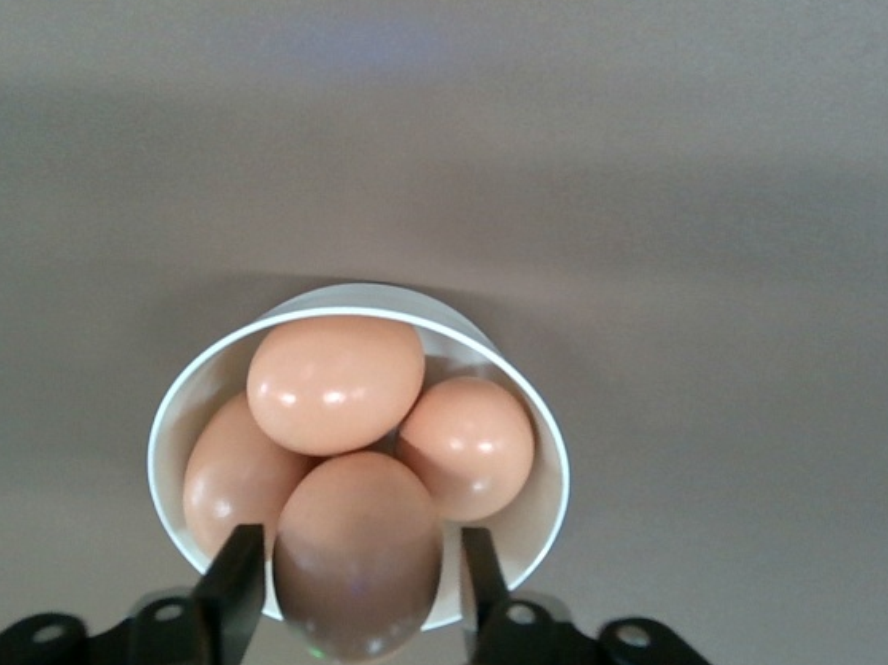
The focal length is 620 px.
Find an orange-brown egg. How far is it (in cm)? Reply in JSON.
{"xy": [333, 381], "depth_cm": 15.7}
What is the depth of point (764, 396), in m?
0.210
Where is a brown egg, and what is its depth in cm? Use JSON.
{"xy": [358, 543], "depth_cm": 14.1}
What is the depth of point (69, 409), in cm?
22.0
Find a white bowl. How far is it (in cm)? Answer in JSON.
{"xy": [524, 530], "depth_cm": 18.9}
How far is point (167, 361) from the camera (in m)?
0.210
